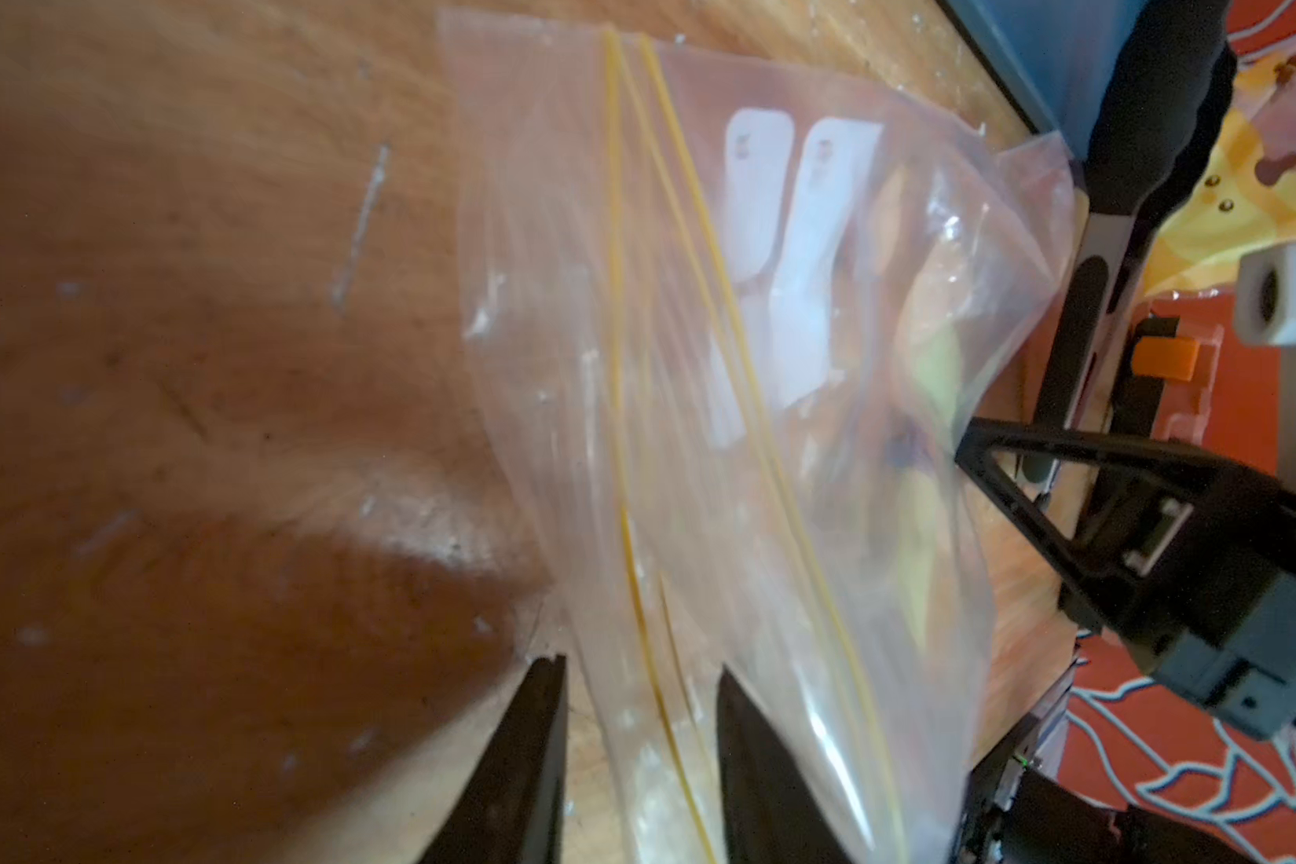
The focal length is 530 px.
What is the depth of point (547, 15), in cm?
8.3
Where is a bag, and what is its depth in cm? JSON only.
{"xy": [762, 265], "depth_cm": 11.8}
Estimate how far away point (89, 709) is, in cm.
6.1
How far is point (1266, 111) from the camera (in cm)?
36.1
